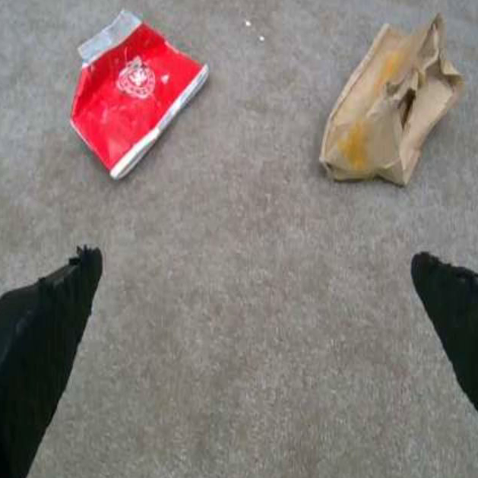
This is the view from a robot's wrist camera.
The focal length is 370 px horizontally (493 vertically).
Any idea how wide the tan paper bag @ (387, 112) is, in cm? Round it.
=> 10
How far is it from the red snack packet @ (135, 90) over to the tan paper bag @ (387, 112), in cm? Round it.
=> 25
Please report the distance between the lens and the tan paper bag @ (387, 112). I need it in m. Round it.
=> 0.34
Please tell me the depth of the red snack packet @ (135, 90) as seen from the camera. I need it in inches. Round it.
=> 15
